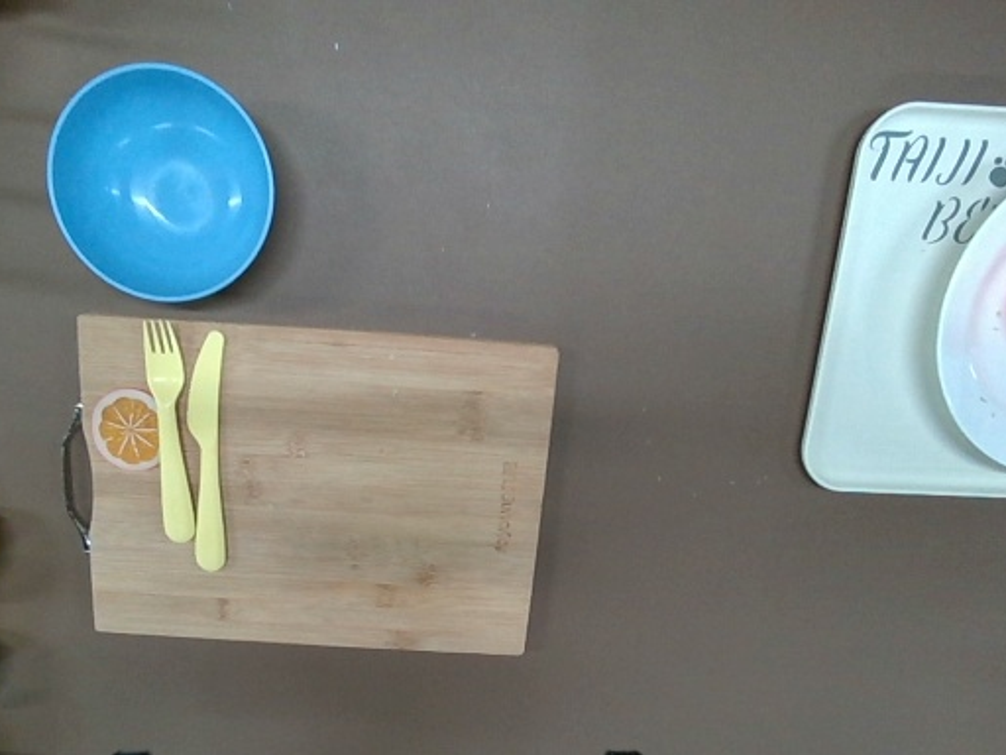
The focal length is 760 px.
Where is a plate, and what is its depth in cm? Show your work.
Location: (983, 376)
Edge pixels: (994, 211), (994, 459)
Span in pixels = 459 - 211 = 248 px
Actual span: about 17.7 cm
Depth = focal length * actual span / span in pixels = 760 * 17.7 / 248 = 54.2 cm
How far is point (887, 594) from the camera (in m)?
0.595
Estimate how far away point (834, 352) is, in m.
0.539
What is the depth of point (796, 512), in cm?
57.5
